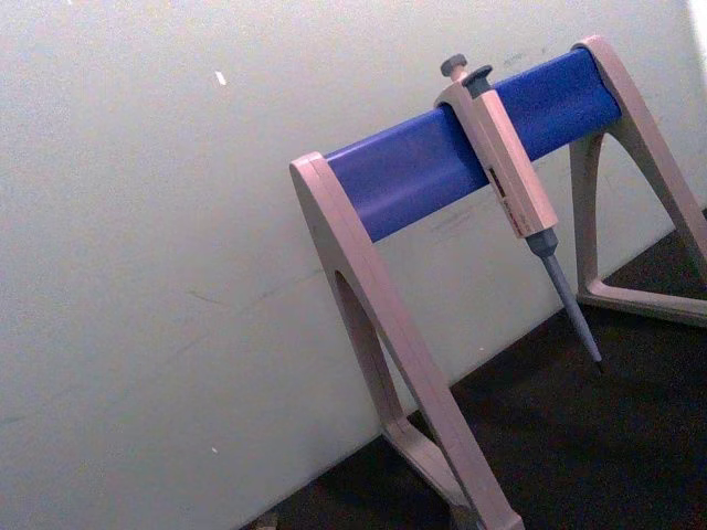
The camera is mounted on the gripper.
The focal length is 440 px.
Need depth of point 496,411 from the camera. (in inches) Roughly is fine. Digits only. 17
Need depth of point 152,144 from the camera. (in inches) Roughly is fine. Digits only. 15
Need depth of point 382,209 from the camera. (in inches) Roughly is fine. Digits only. 12
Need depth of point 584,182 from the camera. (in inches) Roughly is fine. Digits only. 17
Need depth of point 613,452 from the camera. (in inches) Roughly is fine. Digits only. 13
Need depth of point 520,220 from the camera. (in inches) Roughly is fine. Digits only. 12
